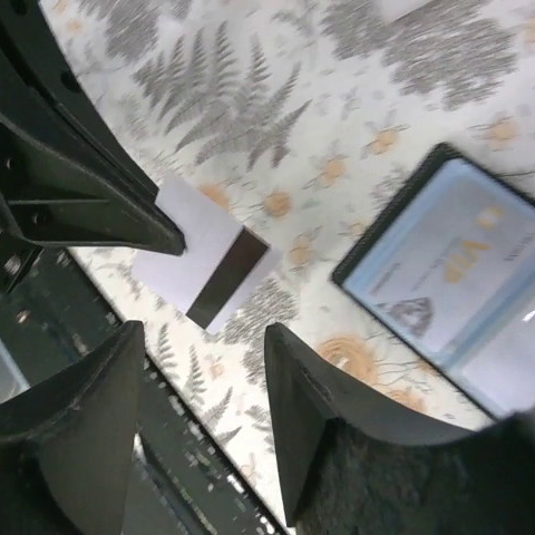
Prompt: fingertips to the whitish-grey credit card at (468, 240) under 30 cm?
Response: yep

